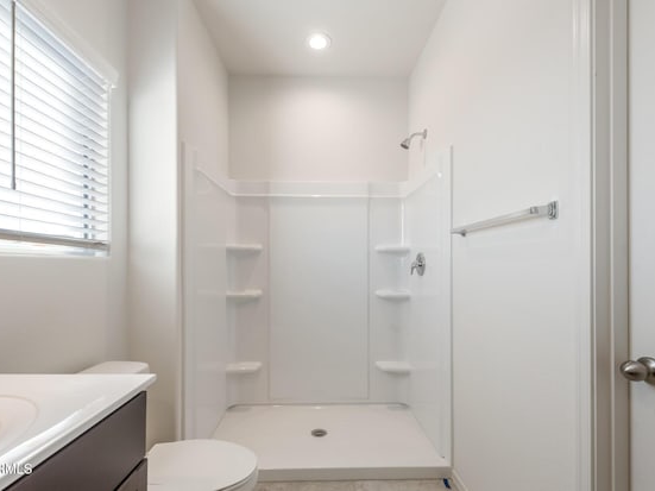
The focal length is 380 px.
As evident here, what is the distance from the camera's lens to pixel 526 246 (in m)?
1.24

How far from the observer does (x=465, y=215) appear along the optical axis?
1.73 meters

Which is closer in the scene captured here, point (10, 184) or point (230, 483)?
point (10, 184)

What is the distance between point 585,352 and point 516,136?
0.73m

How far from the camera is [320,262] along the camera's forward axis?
2.76 m

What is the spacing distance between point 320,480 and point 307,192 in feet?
5.86

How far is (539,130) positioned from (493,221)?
0.34 m

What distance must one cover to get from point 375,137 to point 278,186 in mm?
821

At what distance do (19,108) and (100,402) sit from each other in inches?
37.4

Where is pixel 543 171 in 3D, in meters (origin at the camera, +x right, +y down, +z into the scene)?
(0.65, -0.22, 1.14)

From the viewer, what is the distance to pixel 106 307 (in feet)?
5.05

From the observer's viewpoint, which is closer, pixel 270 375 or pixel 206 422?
pixel 206 422

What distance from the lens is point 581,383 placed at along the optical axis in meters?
0.96

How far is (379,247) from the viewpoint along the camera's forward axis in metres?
2.73

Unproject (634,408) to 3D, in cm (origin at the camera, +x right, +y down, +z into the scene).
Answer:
(73, 39, 90)

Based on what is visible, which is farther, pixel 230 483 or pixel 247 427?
pixel 247 427

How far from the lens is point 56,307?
127 centimetres

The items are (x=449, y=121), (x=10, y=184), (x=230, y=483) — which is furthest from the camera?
(x=449, y=121)

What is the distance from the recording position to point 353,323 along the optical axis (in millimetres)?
2766

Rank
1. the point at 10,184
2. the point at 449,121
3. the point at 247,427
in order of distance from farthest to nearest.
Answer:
the point at 247,427 → the point at 449,121 → the point at 10,184

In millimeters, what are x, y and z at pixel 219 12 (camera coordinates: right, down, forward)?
(-585, -1263, 2067)

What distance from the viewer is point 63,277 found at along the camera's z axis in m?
1.30

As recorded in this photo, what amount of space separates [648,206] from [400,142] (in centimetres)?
214
